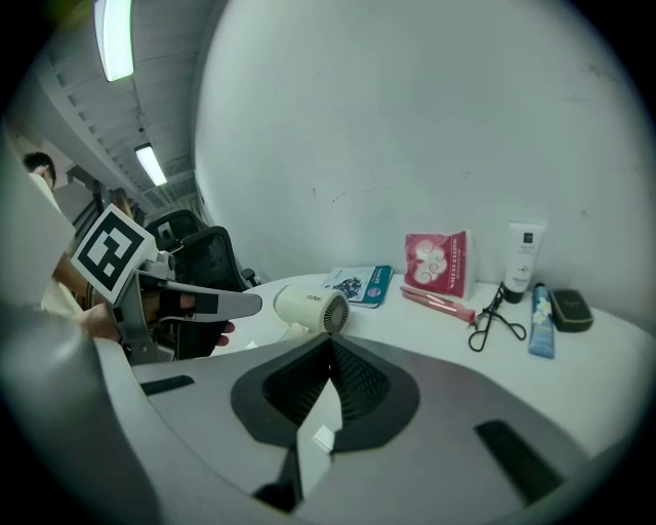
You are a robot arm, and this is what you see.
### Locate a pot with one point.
no pot in this image

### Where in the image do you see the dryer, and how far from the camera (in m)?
<306, 307>, 0.203 m

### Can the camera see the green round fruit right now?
no

